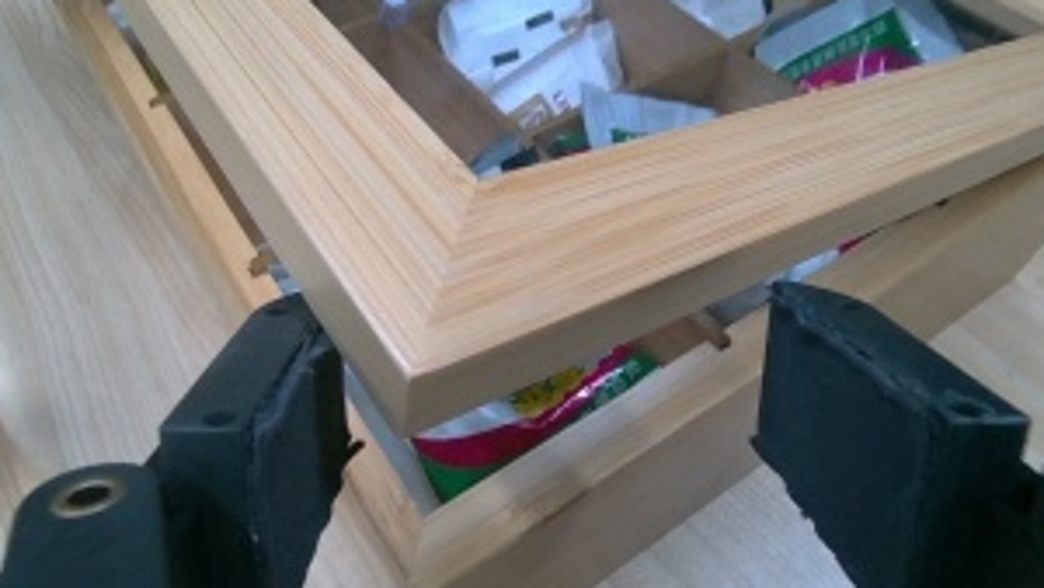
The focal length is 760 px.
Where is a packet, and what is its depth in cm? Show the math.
Location: (471, 447)
Edges: (425, 471), (656, 366)
Apparent size = √((656 - 425)² + (471 - 366)²) = 254 px
True size ≈ 5.7 cm
Depth = focal length · true size / apparent size = 760 · 5.7 / 254 = 17.1 cm
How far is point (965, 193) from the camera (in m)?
0.18
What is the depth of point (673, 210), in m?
0.10
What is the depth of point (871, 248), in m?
0.17
